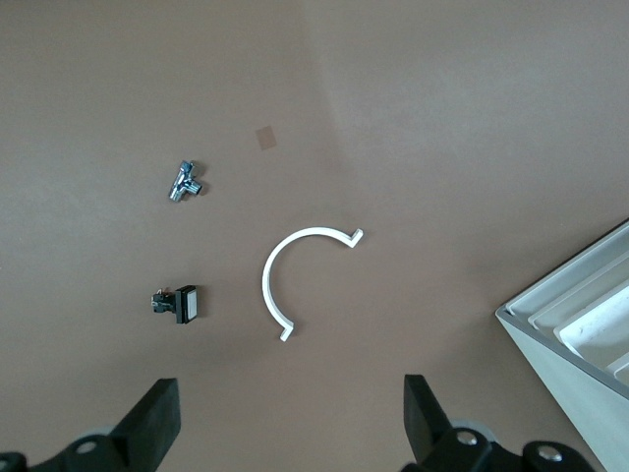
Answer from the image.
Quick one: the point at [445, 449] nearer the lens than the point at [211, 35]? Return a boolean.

True

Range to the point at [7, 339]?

57.6 centimeters or so.

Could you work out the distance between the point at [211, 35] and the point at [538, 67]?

46.5 centimeters

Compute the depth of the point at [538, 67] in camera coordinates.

It's 53.9 centimeters away.

